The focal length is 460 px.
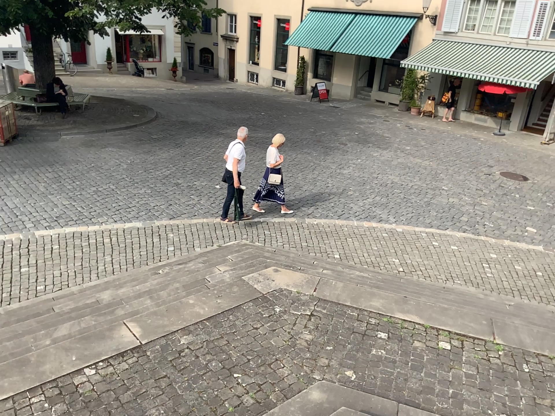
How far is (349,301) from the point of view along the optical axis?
4.22 metres

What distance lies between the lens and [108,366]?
329 centimetres

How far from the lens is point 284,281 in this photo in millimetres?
4469

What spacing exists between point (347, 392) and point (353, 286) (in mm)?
1581

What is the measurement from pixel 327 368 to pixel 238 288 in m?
1.31

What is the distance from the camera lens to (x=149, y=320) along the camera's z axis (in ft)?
12.5

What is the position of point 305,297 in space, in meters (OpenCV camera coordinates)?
(0.30, 0.82, 4.24)

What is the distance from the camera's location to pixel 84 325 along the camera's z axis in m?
3.88

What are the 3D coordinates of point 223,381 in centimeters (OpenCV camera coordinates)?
(-34, 119, 317)

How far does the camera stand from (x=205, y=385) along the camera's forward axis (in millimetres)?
3119

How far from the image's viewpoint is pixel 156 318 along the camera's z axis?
12.7 feet

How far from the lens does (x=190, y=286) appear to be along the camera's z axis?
14.8 feet

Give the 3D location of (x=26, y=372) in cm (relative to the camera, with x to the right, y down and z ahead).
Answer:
(-168, 112, 314)

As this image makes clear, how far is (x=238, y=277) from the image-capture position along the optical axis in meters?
4.58
